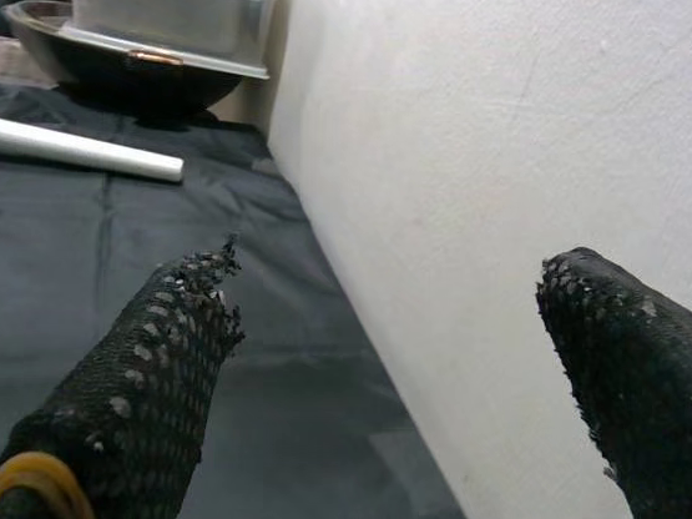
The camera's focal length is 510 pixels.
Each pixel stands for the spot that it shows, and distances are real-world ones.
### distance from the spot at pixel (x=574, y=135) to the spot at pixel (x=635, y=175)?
I get 46 mm.

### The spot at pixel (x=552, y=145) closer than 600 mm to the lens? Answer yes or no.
Yes.

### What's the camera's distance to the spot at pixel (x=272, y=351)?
The camera is 386 mm from the spot at pixel (x=272, y=351).

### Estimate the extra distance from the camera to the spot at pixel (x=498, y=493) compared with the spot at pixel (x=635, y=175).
I'd say 58 mm.

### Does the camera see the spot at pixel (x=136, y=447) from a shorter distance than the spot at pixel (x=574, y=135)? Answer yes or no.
Yes.

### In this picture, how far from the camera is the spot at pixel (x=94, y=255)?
Approximately 430 mm.

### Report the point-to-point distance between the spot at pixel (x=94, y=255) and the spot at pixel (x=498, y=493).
Estimated: 359 mm.

